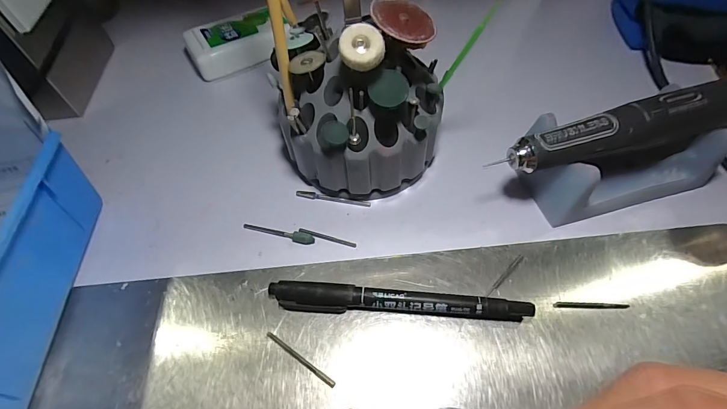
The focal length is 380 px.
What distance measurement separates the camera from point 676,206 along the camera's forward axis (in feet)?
0.77

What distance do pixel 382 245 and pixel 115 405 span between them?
0.16m

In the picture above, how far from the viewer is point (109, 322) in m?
0.20

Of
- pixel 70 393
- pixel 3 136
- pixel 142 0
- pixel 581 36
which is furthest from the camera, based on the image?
pixel 142 0

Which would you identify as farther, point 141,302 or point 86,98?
point 86,98

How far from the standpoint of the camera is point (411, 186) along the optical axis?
251 millimetres

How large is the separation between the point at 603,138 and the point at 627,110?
2.3cm

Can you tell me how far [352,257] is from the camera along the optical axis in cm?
22.3

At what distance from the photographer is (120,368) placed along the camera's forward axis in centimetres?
19.2

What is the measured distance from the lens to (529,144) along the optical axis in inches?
7.97

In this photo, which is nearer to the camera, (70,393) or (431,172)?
(70,393)

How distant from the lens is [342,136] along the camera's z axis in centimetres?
20.2

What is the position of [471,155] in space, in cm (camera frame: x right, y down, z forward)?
(7.6, -3.4, 26.4)

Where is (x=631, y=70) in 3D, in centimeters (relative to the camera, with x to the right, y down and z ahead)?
(21.7, -10.9, 30.5)

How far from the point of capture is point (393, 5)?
0.19 meters

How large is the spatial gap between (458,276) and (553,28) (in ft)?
0.97

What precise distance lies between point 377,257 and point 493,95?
17.6cm

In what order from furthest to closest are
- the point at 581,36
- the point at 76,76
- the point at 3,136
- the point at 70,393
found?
the point at 581,36, the point at 76,76, the point at 3,136, the point at 70,393

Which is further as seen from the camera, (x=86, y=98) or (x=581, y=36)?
(x=581, y=36)

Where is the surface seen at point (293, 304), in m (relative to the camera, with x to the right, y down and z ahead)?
(-0.038, 0.054, 0.203)

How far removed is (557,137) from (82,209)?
0.903 ft

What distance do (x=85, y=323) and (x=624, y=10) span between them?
47.2 cm

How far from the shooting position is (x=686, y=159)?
9.06 inches
